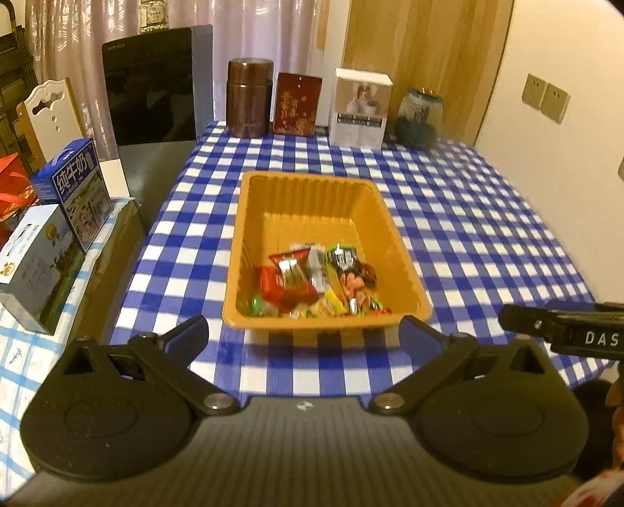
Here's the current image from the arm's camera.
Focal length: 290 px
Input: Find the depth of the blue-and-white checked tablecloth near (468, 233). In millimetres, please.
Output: 495
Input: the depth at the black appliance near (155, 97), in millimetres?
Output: 733
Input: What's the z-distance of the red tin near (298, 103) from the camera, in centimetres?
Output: 65
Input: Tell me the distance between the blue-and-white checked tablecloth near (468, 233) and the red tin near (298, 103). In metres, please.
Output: 0.49
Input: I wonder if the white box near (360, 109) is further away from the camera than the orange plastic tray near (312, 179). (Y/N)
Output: Y
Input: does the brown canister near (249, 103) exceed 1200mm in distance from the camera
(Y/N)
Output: N
